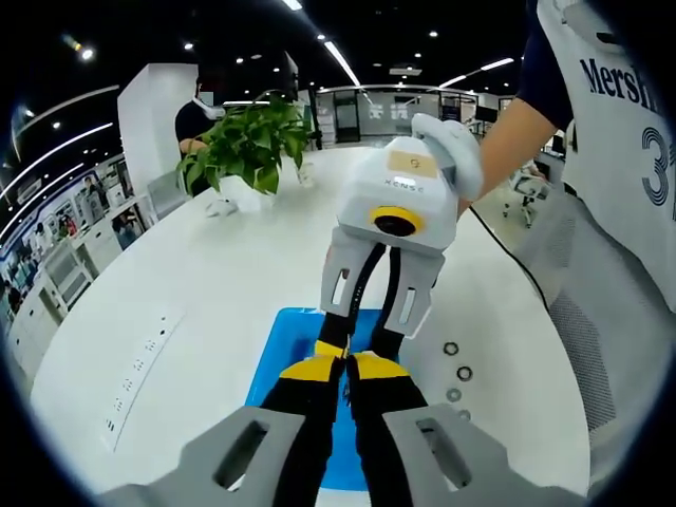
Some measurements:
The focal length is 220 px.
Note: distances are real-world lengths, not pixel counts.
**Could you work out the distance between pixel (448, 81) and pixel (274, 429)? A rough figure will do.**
683cm

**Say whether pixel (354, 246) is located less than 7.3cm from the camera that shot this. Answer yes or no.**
no

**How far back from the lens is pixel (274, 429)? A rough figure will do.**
5cm

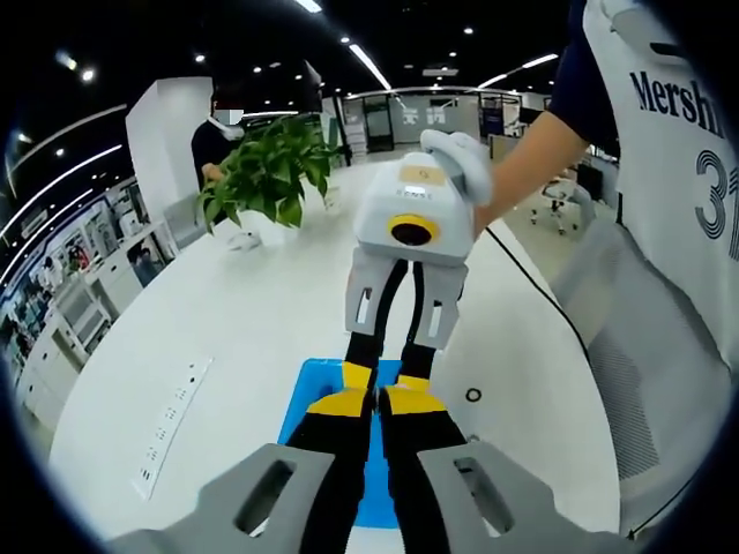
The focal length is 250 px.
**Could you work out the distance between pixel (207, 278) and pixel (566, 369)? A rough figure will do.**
80cm

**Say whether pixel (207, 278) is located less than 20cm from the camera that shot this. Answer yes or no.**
no

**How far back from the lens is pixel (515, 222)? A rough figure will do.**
222cm

